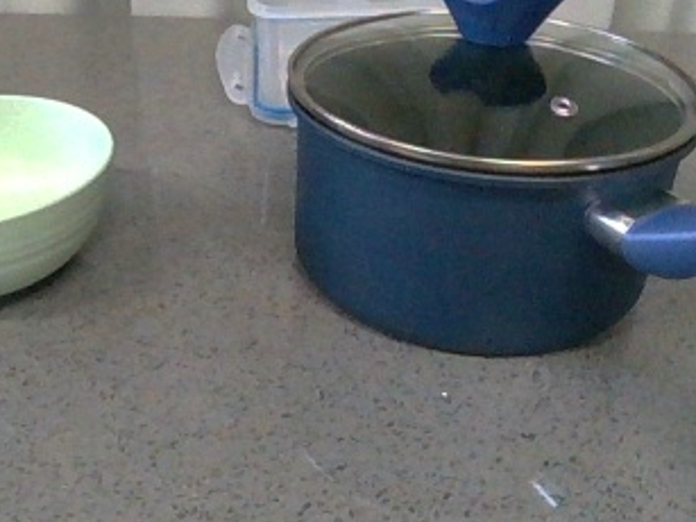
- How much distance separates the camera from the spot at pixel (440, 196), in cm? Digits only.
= 32.1
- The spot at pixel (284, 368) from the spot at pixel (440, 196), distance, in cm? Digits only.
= 8.9
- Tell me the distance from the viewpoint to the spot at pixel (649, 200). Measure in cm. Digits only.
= 33.2
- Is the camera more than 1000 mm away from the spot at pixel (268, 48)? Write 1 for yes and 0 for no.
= 0
